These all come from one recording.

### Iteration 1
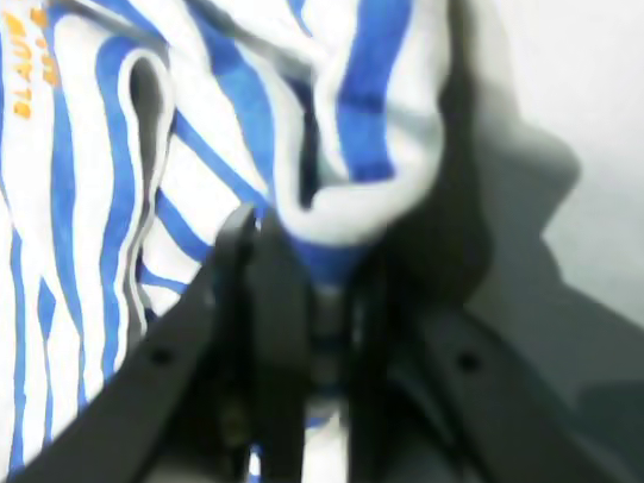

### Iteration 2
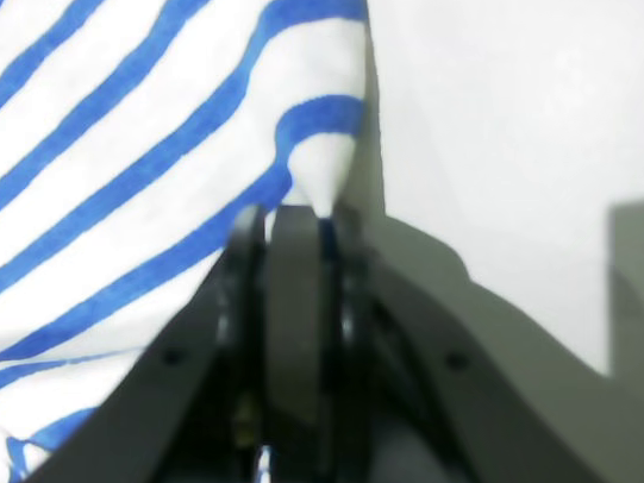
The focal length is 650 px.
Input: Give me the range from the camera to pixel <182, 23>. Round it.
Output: 6 inches
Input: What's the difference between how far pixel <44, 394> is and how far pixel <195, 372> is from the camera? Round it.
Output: 3 inches
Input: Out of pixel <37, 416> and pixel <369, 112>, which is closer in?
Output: pixel <369, 112>
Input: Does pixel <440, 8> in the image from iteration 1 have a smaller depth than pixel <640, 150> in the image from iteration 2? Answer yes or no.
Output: yes
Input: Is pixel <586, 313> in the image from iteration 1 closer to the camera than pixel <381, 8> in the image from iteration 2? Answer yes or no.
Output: yes
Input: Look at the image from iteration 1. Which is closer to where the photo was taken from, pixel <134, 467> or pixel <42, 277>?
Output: pixel <134, 467>
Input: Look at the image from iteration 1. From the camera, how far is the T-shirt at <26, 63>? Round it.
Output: 6 inches
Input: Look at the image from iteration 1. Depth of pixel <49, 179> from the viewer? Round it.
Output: 6 inches
